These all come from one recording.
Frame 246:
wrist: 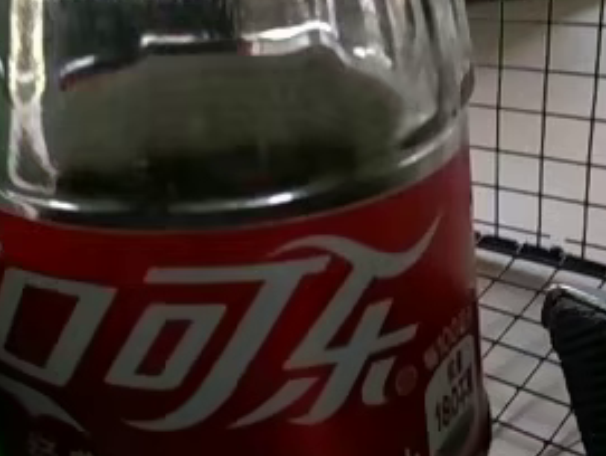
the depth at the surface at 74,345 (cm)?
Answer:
6.8 centimeters
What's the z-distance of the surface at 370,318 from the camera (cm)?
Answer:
7.2 centimeters
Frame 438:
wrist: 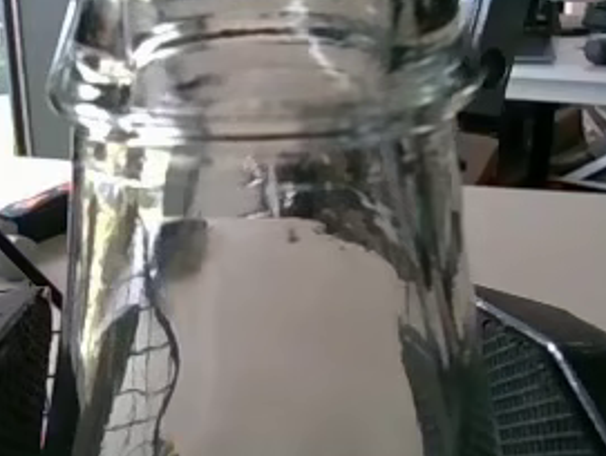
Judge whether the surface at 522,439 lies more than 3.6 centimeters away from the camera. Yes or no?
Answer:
Yes
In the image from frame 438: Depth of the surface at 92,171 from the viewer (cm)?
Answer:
7.4 centimeters
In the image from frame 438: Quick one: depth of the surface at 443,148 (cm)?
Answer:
7.7 centimeters
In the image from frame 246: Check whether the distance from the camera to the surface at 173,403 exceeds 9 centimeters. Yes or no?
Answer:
No
